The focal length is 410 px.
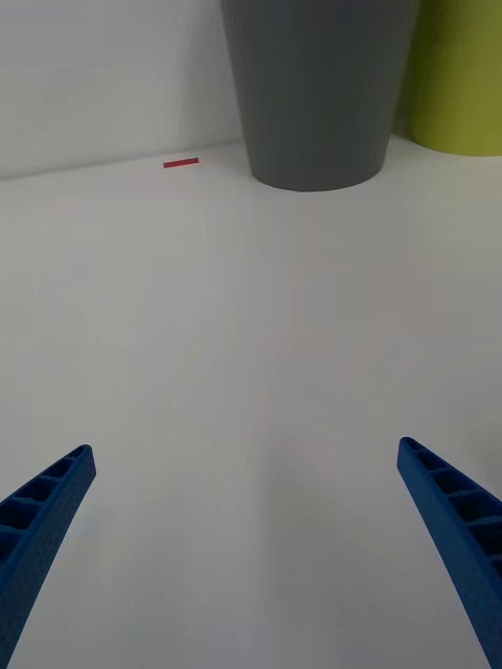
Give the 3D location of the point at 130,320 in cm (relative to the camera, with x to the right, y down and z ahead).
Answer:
(-8.9, -1.2, 30.6)

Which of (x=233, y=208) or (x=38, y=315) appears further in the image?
(x=233, y=208)

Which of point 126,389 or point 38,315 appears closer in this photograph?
point 126,389

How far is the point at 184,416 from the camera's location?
232 mm

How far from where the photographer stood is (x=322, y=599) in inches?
6.04

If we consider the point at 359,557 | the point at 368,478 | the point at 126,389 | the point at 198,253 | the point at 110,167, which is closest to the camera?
the point at 359,557

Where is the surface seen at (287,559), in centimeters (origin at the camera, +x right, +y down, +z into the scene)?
(1.5, 9.1, 16.6)

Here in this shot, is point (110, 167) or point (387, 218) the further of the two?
point (110, 167)

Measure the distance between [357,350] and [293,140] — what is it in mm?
248

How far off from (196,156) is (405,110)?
0.279 m

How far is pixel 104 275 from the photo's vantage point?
1.166 ft

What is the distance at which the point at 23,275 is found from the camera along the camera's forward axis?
0.370m

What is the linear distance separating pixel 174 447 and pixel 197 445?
0.040 ft

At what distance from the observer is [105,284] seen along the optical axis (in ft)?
1.129

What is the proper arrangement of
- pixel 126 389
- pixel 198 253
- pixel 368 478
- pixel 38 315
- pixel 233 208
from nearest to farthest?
pixel 368 478, pixel 126 389, pixel 38 315, pixel 198 253, pixel 233 208

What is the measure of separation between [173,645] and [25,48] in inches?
22.93

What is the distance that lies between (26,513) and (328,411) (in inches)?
5.99

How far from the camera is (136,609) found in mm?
158

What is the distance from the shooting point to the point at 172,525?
18.3 centimetres

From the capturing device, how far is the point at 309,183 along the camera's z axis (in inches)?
16.86

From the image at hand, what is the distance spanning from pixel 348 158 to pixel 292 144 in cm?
5.9

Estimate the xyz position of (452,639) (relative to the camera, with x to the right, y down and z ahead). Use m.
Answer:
(0.069, 0.104, 0.139)

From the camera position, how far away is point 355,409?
0.729 ft
